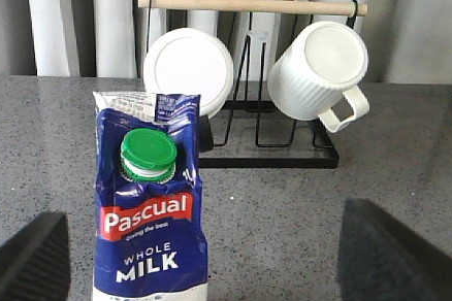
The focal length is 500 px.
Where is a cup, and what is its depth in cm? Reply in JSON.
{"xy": [318, 72], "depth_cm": 49.1}
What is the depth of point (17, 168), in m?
0.54
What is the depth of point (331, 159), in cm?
57.8
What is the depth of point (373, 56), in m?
0.79
